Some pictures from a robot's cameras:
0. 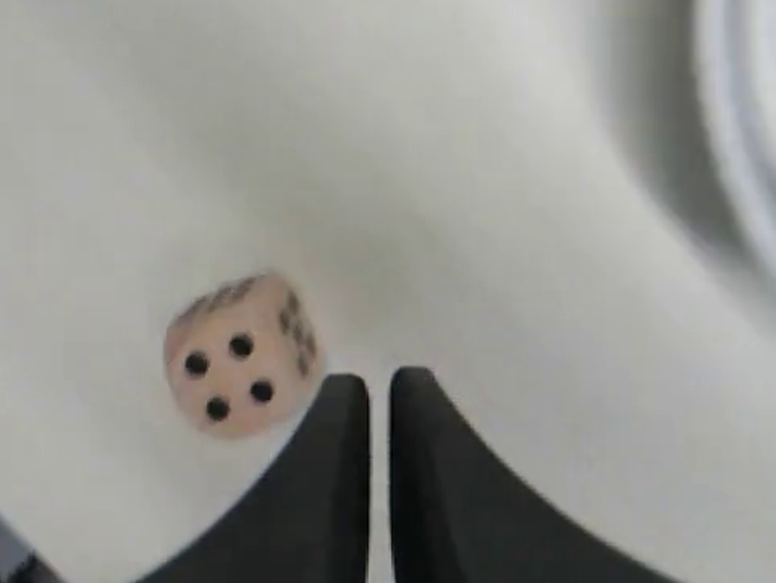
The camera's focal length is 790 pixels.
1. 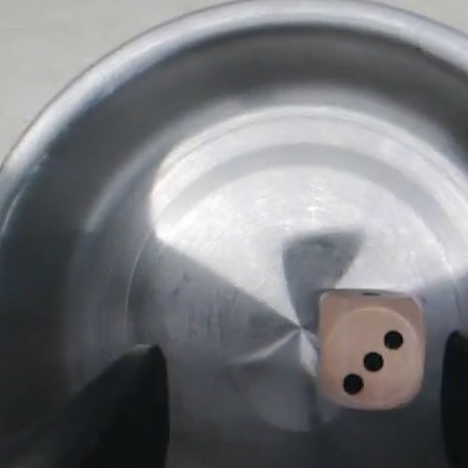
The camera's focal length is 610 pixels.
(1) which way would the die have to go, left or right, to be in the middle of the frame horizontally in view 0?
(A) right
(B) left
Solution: (A)
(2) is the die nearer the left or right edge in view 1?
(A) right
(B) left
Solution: (A)
